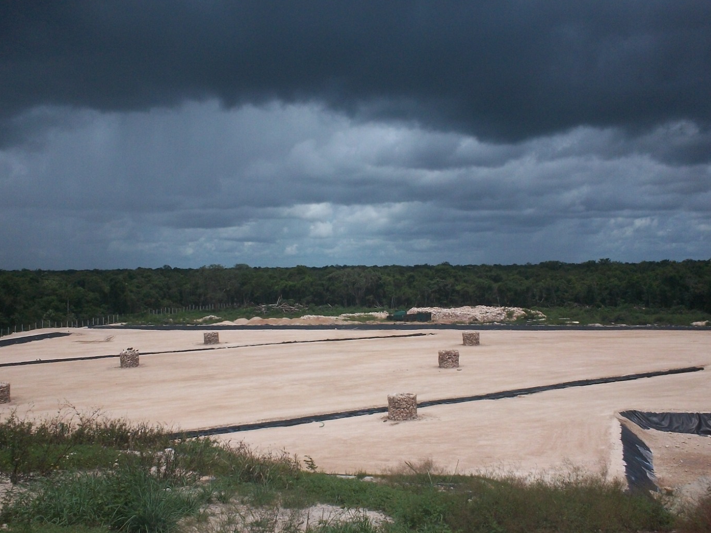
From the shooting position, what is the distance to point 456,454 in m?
14.6

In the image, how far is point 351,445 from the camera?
15733 mm

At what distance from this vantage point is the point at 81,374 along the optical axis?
97.5 ft

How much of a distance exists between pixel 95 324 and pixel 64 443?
5567 cm

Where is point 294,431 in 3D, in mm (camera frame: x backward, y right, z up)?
(-17436, -1595, -4289)

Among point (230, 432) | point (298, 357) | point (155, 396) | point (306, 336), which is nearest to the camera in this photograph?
point (230, 432)

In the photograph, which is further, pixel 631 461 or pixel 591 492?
pixel 631 461

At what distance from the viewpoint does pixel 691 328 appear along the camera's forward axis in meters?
47.1

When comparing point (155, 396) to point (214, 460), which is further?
point (155, 396)

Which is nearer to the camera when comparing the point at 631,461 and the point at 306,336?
the point at 631,461

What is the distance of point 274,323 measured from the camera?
60.4 m

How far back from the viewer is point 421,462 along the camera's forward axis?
545 inches

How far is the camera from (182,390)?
80.5 feet

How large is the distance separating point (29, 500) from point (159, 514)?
1678 millimetres

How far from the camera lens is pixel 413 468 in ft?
38.1

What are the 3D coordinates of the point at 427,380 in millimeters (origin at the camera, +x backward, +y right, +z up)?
(-25225, 2719, -4301)

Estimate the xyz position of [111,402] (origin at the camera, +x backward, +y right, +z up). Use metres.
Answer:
(-22.07, -8.01, -4.46)

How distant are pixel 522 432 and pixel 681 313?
5062cm

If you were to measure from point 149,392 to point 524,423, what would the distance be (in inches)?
537

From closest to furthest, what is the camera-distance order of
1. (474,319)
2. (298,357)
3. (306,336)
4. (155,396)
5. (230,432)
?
(230,432), (155,396), (298,357), (306,336), (474,319)

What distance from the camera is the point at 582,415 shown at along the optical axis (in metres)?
18.3

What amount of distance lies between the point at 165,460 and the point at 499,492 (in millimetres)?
4897

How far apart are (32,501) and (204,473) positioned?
2.77m
